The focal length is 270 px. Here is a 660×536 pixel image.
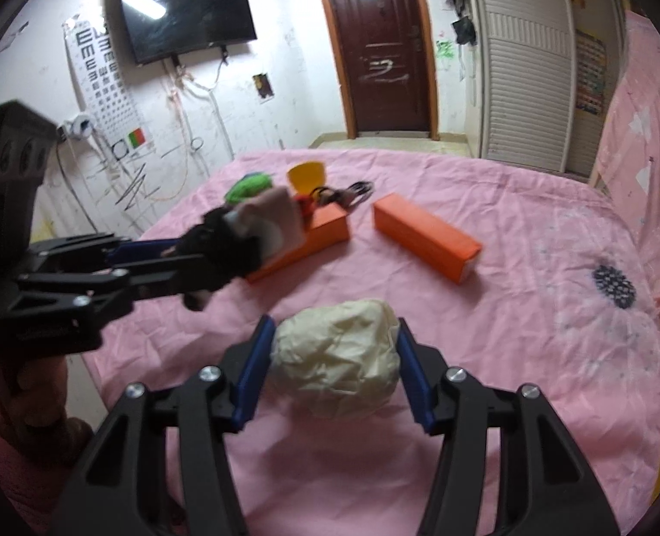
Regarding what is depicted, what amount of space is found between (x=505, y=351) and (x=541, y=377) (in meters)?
0.03

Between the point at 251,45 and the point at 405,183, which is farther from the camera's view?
the point at 251,45

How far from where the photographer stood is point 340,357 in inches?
3.57

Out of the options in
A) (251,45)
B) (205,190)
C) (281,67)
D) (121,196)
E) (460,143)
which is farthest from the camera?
(460,143)

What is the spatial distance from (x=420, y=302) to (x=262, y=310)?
0.10 meters

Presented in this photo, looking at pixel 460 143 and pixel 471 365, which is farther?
pixel 460 143

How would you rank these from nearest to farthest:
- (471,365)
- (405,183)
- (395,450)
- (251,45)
(395,450), (471,365), (405,183), (251,45)

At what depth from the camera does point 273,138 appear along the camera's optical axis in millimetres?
1736

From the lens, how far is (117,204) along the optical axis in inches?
30.01

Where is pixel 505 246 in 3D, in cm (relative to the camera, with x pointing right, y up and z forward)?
(13.9, 1.7, 17.7)

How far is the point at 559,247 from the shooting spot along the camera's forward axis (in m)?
0.16

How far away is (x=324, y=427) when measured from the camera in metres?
0.11

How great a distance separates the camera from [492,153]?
157.0cm

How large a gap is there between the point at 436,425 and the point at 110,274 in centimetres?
13.1

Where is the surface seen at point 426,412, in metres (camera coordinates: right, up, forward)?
(0.028, -0.043, 0.067)

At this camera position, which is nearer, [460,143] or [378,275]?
[378,275]

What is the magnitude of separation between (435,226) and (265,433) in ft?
0.55

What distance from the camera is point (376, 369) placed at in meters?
0.09

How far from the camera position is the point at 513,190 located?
0.22 m

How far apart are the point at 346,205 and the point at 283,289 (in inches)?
4.10

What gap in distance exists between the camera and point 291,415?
0.396ft

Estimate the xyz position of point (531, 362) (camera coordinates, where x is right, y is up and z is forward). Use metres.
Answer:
(0.115, -0.055, 0.113)

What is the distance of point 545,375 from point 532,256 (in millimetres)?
99
